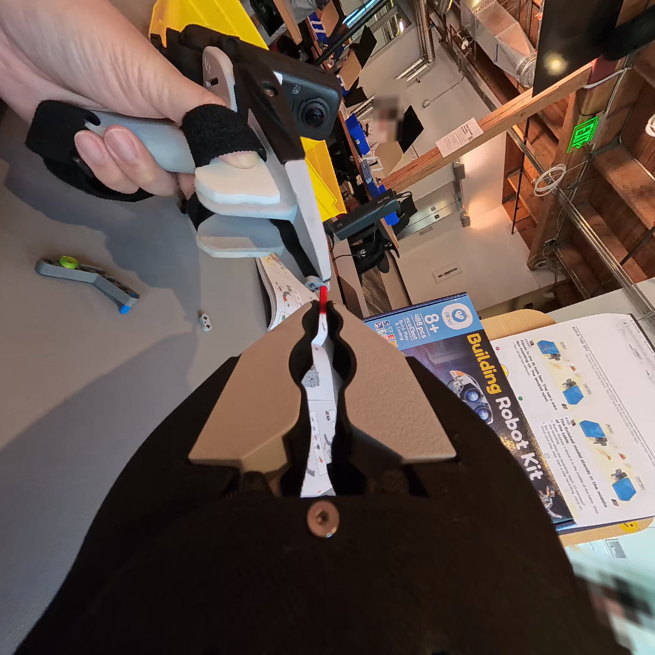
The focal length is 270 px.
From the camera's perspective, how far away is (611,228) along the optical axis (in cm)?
423.1

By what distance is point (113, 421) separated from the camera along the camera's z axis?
0.529ft

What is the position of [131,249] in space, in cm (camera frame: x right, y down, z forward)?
(-15.2, -6.0, 21.3)

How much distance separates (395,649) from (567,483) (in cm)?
53.0

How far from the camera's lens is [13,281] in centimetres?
14.6

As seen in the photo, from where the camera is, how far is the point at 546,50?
2.414 metres

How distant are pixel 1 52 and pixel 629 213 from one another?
19.064 feet

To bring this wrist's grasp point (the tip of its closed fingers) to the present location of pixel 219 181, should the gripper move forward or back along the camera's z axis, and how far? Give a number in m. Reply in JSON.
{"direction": "back", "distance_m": 0.019}

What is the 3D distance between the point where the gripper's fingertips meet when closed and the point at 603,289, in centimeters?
632.5

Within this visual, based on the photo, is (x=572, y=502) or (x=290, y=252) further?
(x=572, y=502)

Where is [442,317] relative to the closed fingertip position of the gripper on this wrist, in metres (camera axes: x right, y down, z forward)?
(0.180, -0.003, 0.274)

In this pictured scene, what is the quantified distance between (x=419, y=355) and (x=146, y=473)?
392 millimetres

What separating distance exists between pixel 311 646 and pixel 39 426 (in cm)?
17.0

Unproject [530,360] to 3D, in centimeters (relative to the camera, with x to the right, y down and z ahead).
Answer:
(34.1, 5.5, 46.0)

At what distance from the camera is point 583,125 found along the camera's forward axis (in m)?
3.053

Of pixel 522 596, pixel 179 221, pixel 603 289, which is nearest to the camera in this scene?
pixel 522 596

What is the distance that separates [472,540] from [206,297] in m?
0.264

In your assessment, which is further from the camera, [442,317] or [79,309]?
[442,317]

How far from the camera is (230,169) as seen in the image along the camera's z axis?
14.0 centimetres

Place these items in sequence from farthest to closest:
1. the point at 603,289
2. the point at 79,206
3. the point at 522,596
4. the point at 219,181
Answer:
the point at 603,289 → the point at 79,206 → the point at 219,181 → the point at 522,596

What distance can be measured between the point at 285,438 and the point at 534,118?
6.831 metres

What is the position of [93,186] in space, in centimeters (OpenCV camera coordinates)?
(-12.7, -7.7, 15.0)

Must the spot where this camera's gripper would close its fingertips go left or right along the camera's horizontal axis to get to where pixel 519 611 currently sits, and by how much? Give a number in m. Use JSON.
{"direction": "right", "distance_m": 0.029}

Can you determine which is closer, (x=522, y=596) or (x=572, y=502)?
(x=522, y=596)

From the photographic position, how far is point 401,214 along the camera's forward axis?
9.794ft

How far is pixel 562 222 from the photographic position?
488.0 centimetres

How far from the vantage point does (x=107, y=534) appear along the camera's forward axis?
5.2 cm
